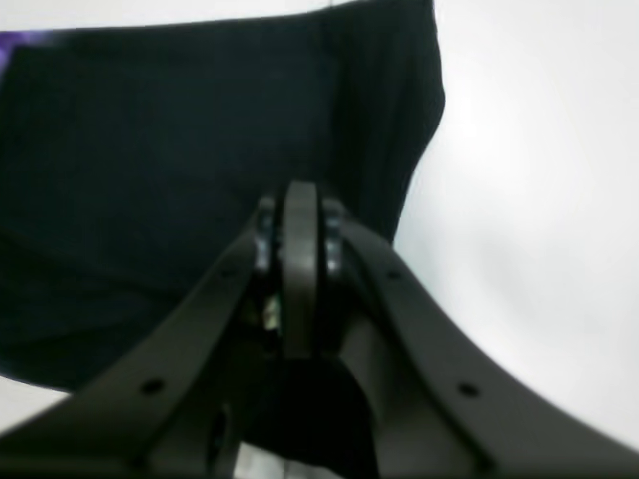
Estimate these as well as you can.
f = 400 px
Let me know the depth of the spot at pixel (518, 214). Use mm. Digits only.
216
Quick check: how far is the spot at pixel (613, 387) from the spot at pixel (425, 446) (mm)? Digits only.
208
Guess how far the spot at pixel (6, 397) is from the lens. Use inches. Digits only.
9.1
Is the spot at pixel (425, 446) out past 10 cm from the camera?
no
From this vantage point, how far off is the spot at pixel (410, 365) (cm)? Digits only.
6.3
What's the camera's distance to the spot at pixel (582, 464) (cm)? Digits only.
4.7
